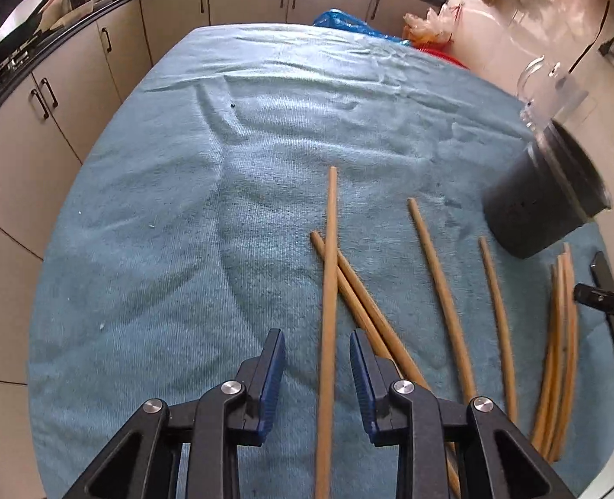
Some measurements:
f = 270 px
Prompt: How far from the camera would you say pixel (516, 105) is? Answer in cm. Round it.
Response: 35cm

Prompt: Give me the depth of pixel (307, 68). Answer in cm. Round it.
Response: 25cm

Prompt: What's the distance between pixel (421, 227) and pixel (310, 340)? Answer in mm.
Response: 105mm

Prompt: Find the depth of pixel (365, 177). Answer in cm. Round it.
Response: 18cm

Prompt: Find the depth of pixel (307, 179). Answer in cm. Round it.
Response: 18cm

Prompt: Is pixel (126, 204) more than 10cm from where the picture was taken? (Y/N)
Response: Y

